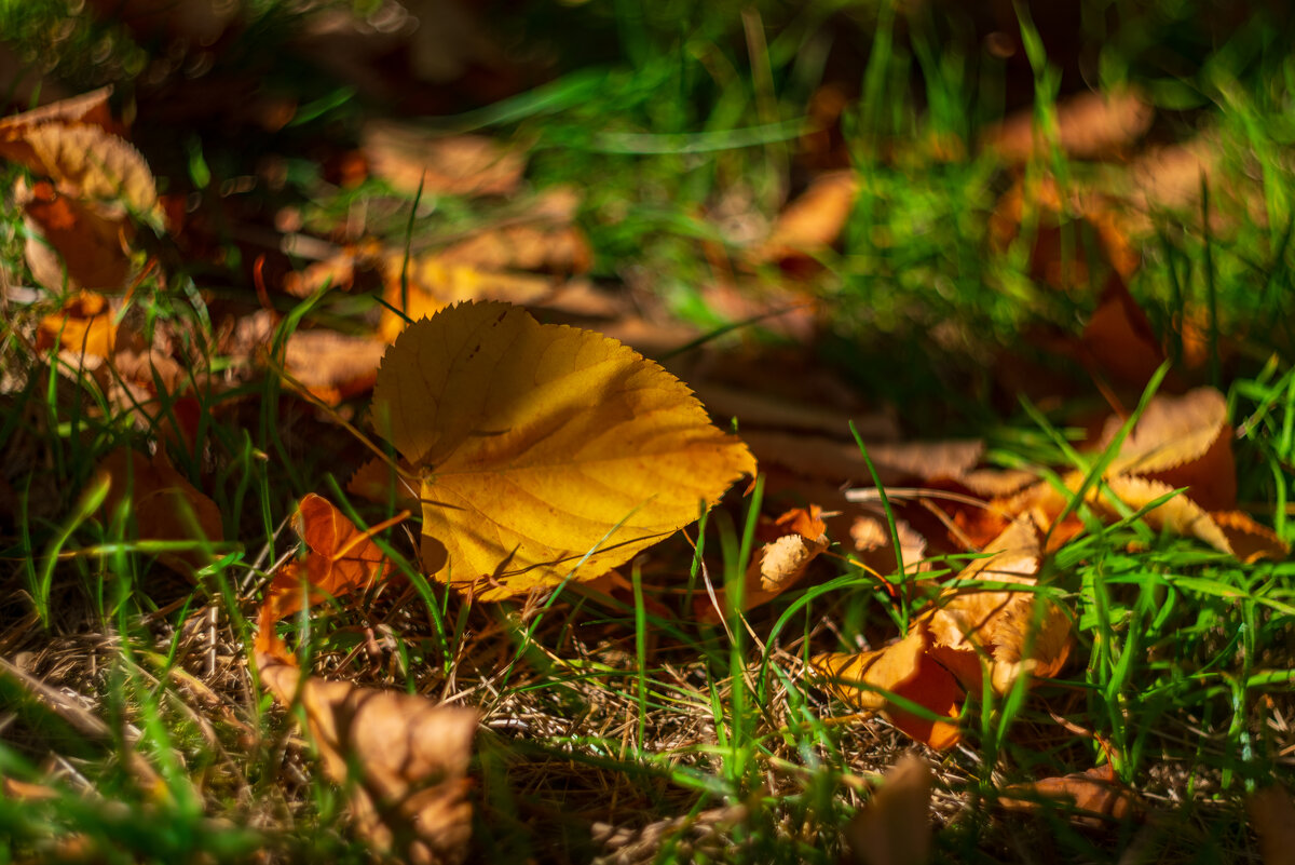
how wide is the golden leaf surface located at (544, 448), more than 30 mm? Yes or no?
Yes.
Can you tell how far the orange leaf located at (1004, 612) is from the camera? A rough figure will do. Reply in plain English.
The camera depth at the orange leaf located at (1004, 612) is 261 mm.
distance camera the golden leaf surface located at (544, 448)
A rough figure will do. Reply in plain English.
The distance from the camera to the golden leaf surface located at (544, 448) is 247 mm.
